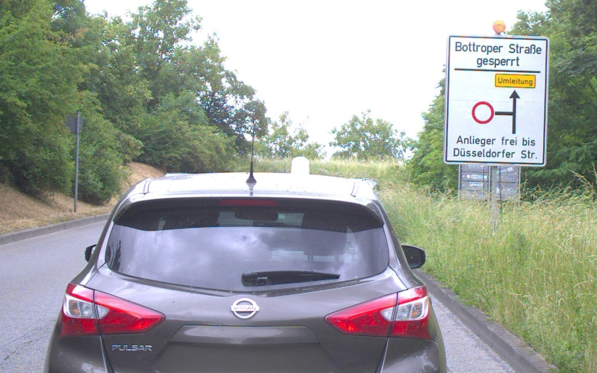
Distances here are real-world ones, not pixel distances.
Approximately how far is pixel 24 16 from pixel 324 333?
31.7m

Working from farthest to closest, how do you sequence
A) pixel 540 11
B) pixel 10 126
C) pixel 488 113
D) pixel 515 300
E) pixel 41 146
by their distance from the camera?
pixel 540 11 → pixel 41 146 → pixel 10 126 → pixel 488 113 → pixel 515 300

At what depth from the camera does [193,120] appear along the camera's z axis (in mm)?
73518

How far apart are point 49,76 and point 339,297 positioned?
28.7m

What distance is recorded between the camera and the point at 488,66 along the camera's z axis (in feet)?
72.6

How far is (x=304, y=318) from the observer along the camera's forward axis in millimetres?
5790

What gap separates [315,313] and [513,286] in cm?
841

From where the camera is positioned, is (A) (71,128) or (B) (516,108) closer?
(B) (516,108)

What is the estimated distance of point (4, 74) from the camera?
3042 cm

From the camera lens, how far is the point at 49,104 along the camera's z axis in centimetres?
3477

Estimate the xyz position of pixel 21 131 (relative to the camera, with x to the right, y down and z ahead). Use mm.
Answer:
(-6516, -1288, 33901)

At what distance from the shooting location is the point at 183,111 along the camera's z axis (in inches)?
2909

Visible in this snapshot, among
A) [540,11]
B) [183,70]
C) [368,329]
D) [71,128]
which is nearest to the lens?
[368,329]

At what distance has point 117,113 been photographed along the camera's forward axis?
5940cm

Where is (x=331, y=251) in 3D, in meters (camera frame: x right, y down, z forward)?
(0.14, 0.27, 6.06)

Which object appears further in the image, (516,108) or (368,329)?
(516,108)

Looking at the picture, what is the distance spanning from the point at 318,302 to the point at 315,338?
163 millimetres

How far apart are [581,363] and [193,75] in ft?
227

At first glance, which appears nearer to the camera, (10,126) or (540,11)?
(10,126)

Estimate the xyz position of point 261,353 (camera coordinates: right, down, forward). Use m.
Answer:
(-0.15, 0.67, 5.77)

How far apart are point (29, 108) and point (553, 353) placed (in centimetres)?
2517

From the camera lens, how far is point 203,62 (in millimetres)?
76593

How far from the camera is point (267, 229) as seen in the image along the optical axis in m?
6.01
